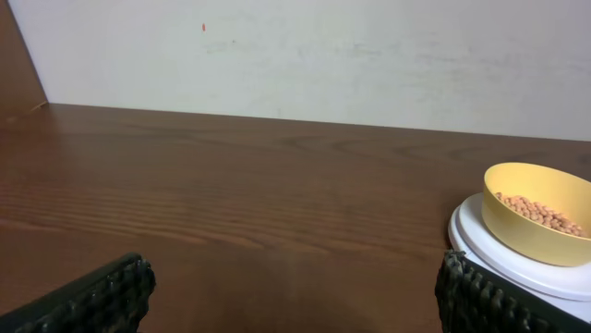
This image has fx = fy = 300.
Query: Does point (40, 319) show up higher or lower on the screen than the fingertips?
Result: lower
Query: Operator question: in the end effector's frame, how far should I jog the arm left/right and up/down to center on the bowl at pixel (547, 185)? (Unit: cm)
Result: 27.0 cm right, then 8.7 cm down
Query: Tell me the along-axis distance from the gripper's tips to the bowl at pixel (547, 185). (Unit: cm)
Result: 21.0 cm
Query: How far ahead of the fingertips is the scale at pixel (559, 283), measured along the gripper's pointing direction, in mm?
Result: 114 mm
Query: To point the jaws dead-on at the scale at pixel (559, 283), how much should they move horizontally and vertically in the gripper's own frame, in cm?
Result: 22.4 cm right, then 12.8 cm down
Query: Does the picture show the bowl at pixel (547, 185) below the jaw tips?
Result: no
